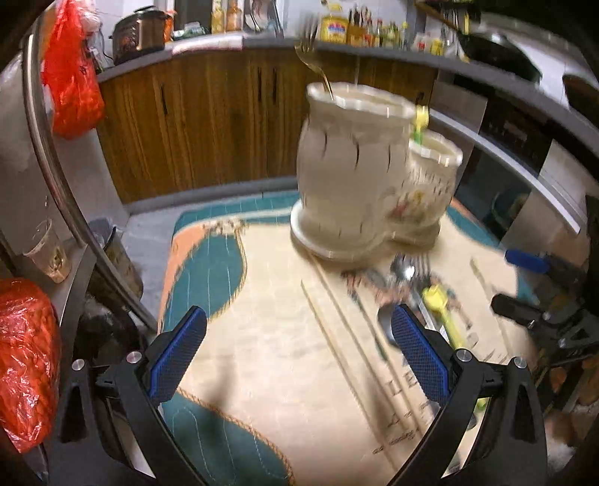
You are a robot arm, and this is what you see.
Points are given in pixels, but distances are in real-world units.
Prompt: How far does the spot at pixel (324, 65) sit from the spot at pixel (228, 408)?
Response: Around 110.1 cm.

Prompt: Say the depth of the spot at pixel (325, 61).
Response: Around 74.3 cm.

Prompt: Camera distance of the spot at pixel (460, 326)?
Response: Around 17.5 cm.

Prompt: Find the distance between the spot at pixel (460, 326) and the spot at pixel (289, 141).
Response: Around 102.3 cm.

